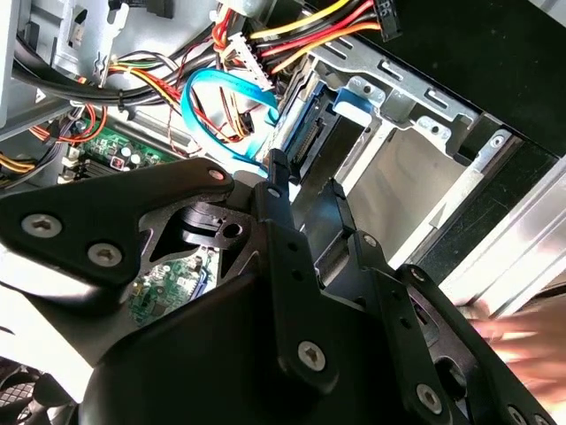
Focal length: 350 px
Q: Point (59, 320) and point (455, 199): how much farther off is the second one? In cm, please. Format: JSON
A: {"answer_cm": 9.5}
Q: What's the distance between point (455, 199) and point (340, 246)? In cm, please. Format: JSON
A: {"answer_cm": 6.8}
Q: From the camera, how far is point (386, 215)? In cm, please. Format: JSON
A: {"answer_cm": 25.2}
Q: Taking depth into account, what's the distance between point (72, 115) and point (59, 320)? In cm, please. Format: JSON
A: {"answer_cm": 26.5}
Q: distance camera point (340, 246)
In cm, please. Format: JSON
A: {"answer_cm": 12.5}
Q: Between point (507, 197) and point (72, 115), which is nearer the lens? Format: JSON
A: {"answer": "point (507, 197)"}
